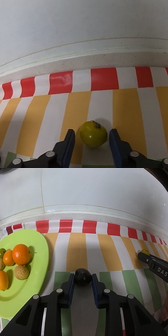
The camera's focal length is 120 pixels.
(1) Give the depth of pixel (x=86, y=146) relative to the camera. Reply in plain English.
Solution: It's 4.6 in away.
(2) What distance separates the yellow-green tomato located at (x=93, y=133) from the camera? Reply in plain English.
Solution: That's 4.1 in.
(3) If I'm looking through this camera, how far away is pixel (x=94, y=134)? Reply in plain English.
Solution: 4.1 in.
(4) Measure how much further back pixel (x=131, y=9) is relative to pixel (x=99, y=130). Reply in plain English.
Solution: Approximately 1.3 in.
